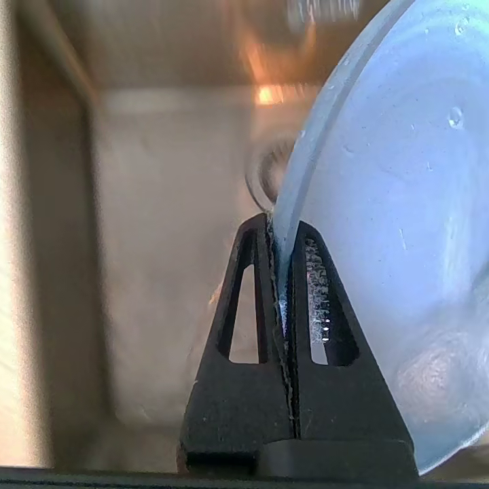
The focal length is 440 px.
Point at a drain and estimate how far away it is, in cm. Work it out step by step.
Position in the image: (266, 168)
Edge pixels: (255, 202), (276, 138)
Size in pixels = √((276 − 255)² + (202 − 138)²) = 67 px
True size ≈ 8.3 cm
Distance = focal length × true size ÷ size in pixels = 440 × 8.3 ÷ 67 = 54.5 cm
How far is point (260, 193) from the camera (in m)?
0.530
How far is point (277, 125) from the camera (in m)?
0.536
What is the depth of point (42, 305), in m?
0.314
